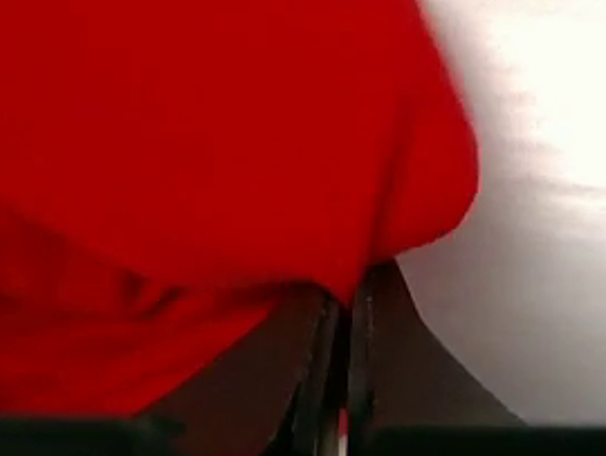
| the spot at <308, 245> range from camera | 0.150 m. |
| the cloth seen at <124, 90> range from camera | 0.183 m. |
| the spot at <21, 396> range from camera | 0.212 m. |
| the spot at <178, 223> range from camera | 0.166 m. |
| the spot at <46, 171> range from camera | 0.179 m. |
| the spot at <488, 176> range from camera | 0.241 m. |
